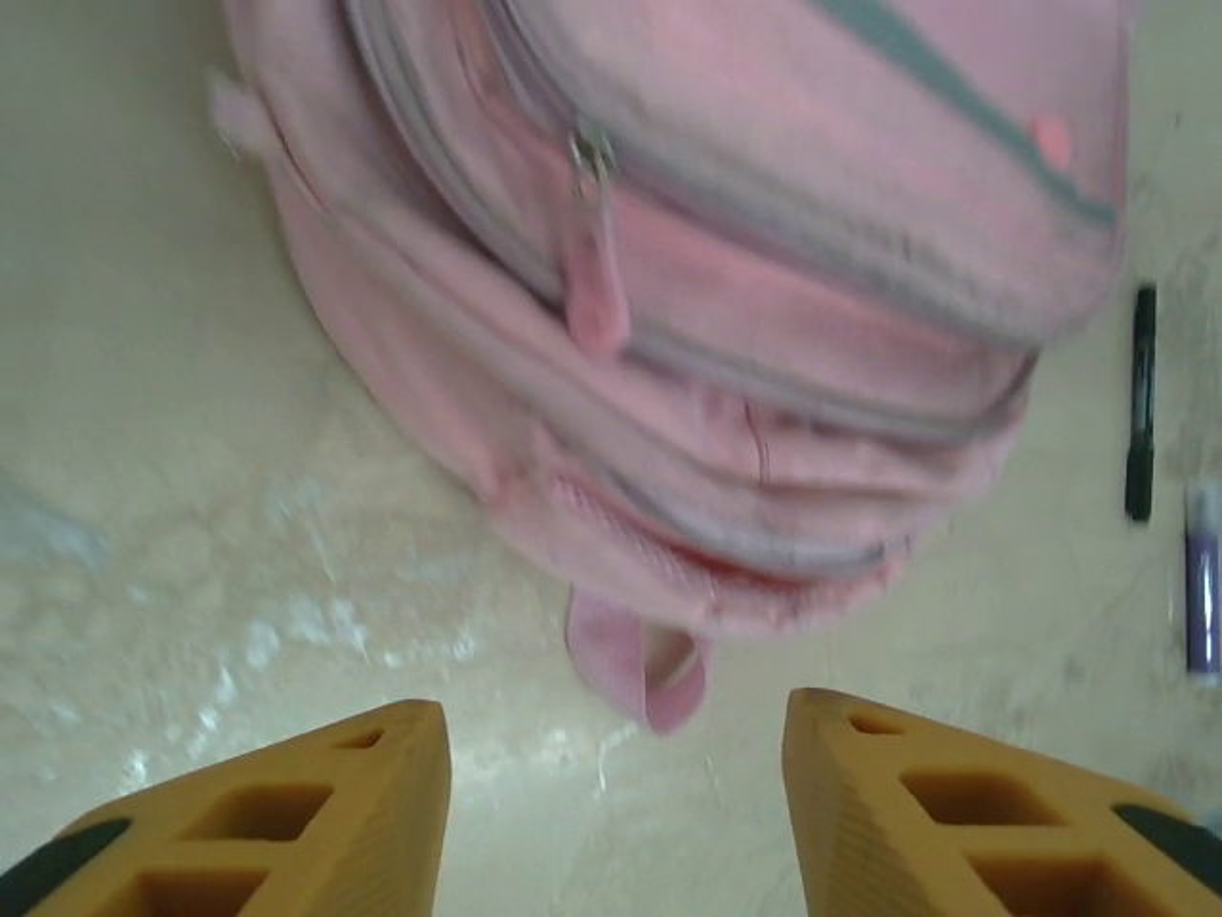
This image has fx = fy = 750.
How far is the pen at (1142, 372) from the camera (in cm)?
43.9
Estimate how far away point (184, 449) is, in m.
0.18
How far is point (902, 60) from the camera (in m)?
0.18
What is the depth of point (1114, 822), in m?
0.06
